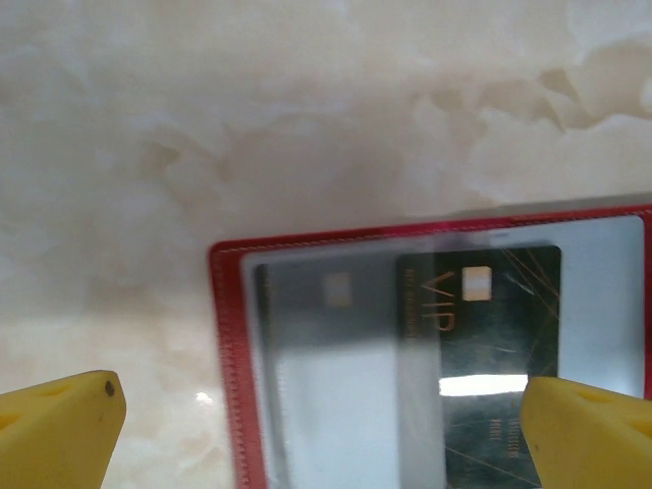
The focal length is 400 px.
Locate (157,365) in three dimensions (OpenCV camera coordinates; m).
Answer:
(-0.057, 0.041, 0.141)

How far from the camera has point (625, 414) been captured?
0.072m

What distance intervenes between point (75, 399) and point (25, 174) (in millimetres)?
92

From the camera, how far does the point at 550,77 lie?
0.132 metres

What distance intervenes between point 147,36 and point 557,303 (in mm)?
162

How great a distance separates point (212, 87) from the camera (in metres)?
0.130

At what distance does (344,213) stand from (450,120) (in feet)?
0.153

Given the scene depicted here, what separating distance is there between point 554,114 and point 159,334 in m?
0.155

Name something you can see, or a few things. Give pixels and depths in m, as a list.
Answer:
- black VIP credit card (499,326): 0.136 m

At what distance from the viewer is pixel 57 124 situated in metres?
0.130

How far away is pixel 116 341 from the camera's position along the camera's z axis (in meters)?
0.140

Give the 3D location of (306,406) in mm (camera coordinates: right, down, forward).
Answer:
(-5, 57, 145)

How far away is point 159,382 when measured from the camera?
0.142m

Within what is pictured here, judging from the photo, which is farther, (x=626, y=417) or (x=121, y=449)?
(x=121, y=449)

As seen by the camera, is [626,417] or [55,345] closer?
[626,417]

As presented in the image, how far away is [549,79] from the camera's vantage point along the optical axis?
0.132 meters

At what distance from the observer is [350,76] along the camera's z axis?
13.0cm
